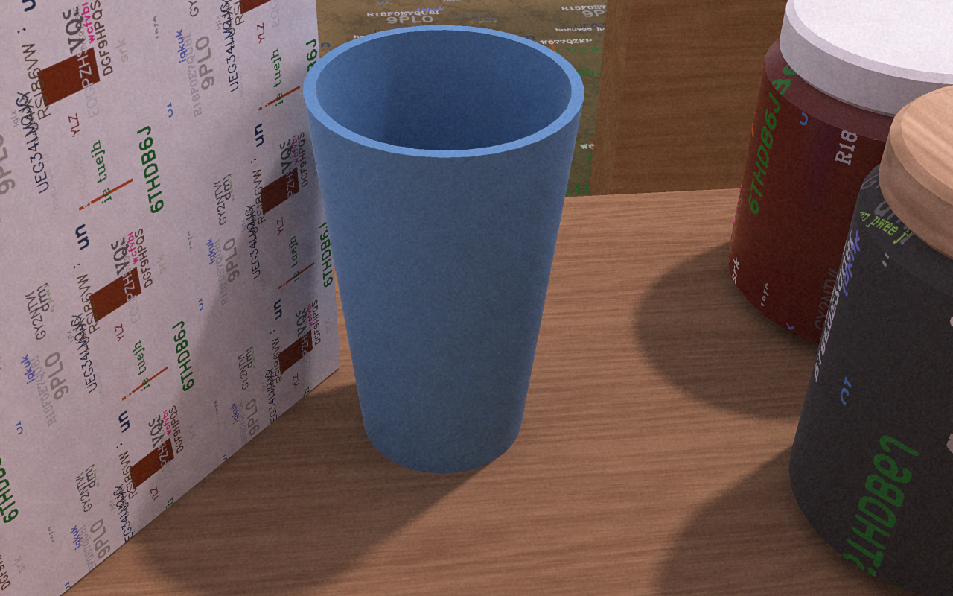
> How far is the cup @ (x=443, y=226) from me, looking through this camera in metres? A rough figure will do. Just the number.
0.27
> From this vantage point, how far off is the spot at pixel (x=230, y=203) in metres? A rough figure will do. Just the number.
0.29
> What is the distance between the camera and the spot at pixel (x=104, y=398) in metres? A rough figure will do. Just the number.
0.28
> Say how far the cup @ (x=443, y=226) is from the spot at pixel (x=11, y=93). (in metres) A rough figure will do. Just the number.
0.10
